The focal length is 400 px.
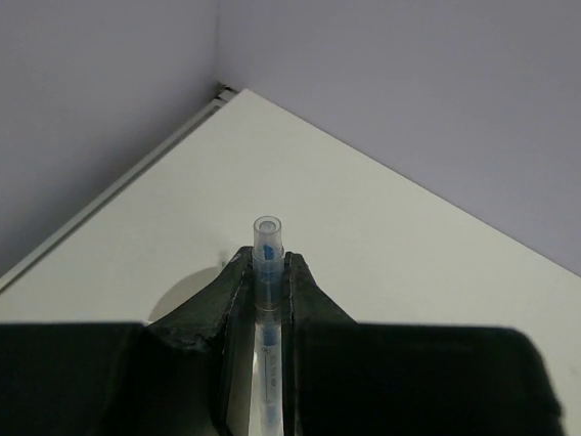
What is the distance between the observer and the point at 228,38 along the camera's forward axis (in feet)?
1.97

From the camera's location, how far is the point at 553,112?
436 mm

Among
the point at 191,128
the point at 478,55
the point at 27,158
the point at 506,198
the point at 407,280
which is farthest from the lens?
the point at 191,128

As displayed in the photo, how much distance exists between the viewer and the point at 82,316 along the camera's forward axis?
40.3 cm

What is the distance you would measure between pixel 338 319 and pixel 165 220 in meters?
0.43

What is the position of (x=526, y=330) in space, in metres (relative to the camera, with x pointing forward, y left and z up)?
(0.495, -0.292, -0.139)

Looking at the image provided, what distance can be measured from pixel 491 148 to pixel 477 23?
0.16 metres

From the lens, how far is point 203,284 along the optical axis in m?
0.34

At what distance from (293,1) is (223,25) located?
0.425 ft

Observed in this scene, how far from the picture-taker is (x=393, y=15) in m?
0.46

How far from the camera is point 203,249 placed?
1.548 feet

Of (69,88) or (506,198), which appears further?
(506,198)

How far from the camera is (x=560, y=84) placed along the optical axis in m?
0.41

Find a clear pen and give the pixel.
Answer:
(267, 235)

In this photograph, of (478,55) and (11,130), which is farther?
(478,55)

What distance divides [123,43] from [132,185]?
166mm

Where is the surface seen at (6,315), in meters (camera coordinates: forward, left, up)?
(0.390, 0.280, -0.096)

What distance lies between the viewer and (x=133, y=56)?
1.526 feet
